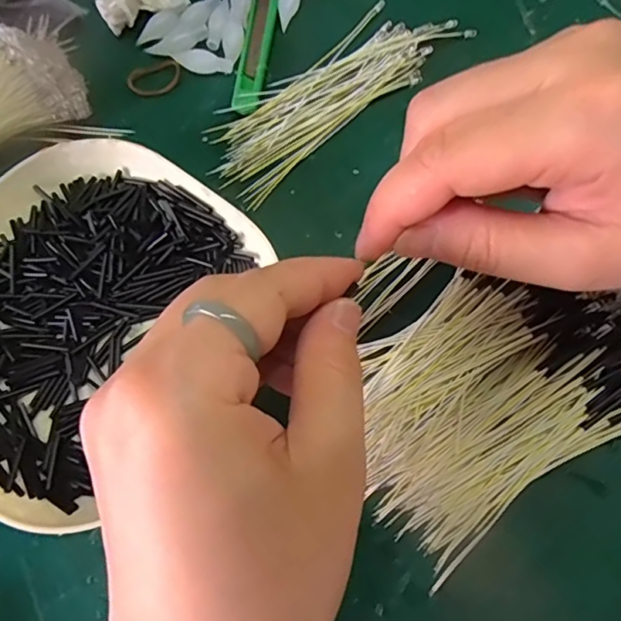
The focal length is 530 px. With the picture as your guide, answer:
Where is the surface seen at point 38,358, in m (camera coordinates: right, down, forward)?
(-0.110, 0.019, 0.215)

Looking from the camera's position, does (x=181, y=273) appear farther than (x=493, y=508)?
Yes

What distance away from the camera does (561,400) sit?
0.650 ft

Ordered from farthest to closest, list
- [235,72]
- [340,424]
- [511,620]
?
1. [235,72]
2. [511,620]
3. [340,424]

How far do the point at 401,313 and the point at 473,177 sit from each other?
9.8 centimetres

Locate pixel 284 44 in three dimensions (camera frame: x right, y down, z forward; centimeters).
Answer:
(-1.3, -13.5, 27.2)

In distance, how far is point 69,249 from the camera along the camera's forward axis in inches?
9.03

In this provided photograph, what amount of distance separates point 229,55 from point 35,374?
176 mm

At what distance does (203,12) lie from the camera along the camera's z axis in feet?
0.892

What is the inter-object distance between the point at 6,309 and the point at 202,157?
0.108m

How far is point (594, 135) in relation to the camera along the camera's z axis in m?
0.120

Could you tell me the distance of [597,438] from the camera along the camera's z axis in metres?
0.197

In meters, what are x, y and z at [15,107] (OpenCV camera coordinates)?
(-0.129, -0.089, 0.234)

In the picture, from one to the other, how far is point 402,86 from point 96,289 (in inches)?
6.75

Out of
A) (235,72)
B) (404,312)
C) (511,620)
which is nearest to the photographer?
(511,620)

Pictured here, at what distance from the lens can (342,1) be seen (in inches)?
11.21

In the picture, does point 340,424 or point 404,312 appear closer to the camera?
point 340,424

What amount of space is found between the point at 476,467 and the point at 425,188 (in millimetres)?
110

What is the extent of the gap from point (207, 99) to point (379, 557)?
0.718 feet

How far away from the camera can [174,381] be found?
0.350 ft

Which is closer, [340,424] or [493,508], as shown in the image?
[340,424]

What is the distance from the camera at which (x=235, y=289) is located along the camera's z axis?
0.127 m

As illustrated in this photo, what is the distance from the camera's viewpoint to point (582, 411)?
19.8 cm
